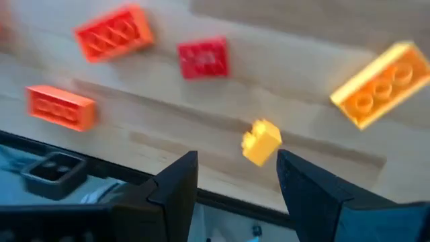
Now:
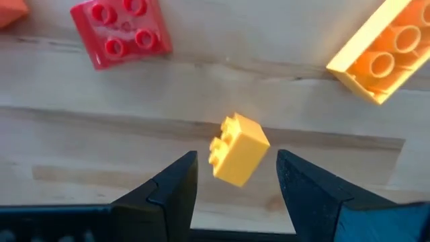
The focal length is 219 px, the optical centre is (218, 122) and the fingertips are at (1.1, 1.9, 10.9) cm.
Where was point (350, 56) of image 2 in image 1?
[343, 94]
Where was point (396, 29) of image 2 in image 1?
[376, 81]
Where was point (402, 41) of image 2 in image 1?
[379, 90]
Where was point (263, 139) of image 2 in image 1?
[279, 138]
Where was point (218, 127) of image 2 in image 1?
[250, 125]
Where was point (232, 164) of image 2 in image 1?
[256, 150]
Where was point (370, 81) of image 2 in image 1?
[355, 112]
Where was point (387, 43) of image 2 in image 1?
[369, 89]
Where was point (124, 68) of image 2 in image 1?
[200, 80]
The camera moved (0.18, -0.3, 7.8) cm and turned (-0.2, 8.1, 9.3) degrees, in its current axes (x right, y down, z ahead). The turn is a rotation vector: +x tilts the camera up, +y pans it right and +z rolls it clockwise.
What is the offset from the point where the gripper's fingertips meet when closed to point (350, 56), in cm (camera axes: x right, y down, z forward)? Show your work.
In image 1: (343, 94)
Lens distortion: small
Without the rotation = (343, 94) rotated by (0.2, -8.1, -9.3) degrees = (299, 79)
Disparity in x = 299 − 350 = -51 px
Pixels from centre = 299 − 218 = 81 px
Depth = (focal length × move right − pixels from centre × move ahead) ÷ disparity = (219 × 0.18 − 81 × 7.8) ÷ (-51) = (39.42 − 631.8) ÷ (-51) = -592.38 ÷ (-51) = 11.6 cm
Right of the camera = (x − centre x) × depth ÷ focal length = (350 − 218) × 11.6 ÷ 219 = 7.0 cm
Down from the camera = (y − centre y) × depth ÷ focal length = (56 − 122) × 11.6 ÷ 219 = -3.5 cm
Offset = (right, down, depth) − fingertips = (7.0, -3.5, 11.6) − (1.1, 1.9, 10.9) = (5.9, -5.4, 0.7) cm
Would closing now pinch that exact spot? no
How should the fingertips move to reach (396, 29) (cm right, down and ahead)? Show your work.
In image 1: (376, 81)
Lens distortion: small
Without the rotation = (376, 81) rotated by (0.2, -8.1, -9.3) degrees = (325, 63)
Disparity in x = 325 − 396 = -71 px
Pixels from centre = 325 − 218 = 107 px
Depth = (focal length × move right − pixels from centre × move ahead) ÷ disparity = (219 × 0.18 − 107 × 7.8) ÷ (-71) = (39.42 − 834.6) ÷ (-71) = -795.18 ÷ (-71) = 11.2 cm
Right of the camera = (x − centre x) × depth ÷ focal length = (396 − 218) × 11.2 ÷ 219 = 9.1 cm
Down from the camera = (y − centre y) × depth ÷ focal length = (29 − 122) × 11.2 ÷ 219 = -4.8 cm
Offset = (right, down, depth) − fingertips = (9.1, -4.8, 11.2) − (1.1, 1.9, 10.9) = (8.0, -6.7, 0.3) cm
Would closing now pinch that exact spot? no
